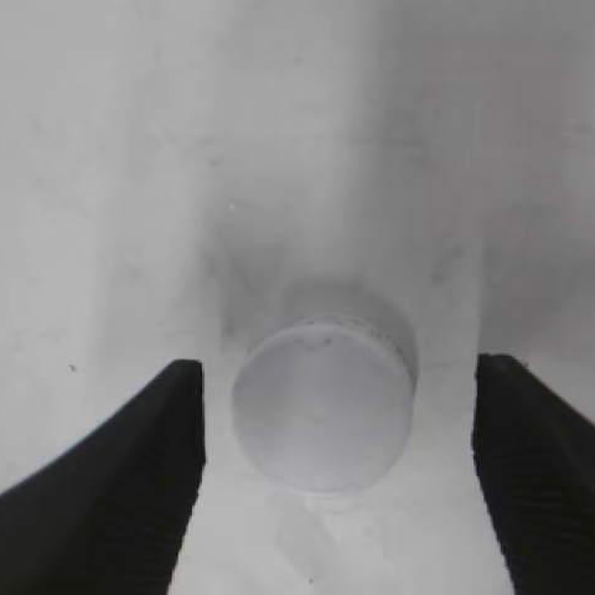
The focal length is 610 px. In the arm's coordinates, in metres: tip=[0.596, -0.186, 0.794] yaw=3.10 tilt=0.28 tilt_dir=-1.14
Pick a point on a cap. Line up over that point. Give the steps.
Cap: at (324, 402)
Where the gripper would land: (347, 377)
Offset right in the image ≈ -0.006 m
Offset up in the image ≈ -0.006 m
Image right, in the arm's axes = (cos(yaw), sin(yaw)) = (cos(3.10), sin(3.10)) = (-0.999, 0.042)
Image up, in the arm's axes = (-sin(yaw), cos(yaw)) = (-0.042, -0.999)
Move = offset right × image right + offset up × image up = -0.006 × (-0.999, 0.042) + (-0.006) × (-0.042, -0.999) = (0.006, 0.006) m
Target = tip + move = (0.596, -0.186) + (0.006, 0.006) = (0.602, -0.180) m
Length of the move = √(0.006² + 0.006²) = 0.008 m
Lined up already (within 0.02 m)? 0.008 < 0.02, so yes
